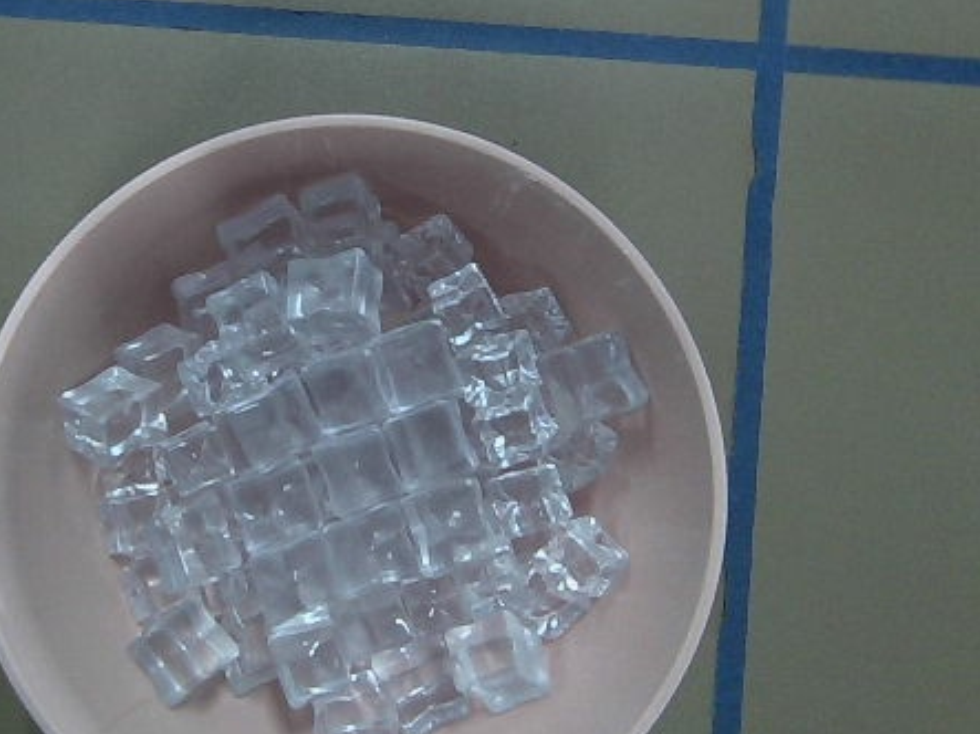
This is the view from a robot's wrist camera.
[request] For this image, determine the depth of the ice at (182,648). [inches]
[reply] 12.6 inches
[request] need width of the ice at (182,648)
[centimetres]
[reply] 2.6 centimetres
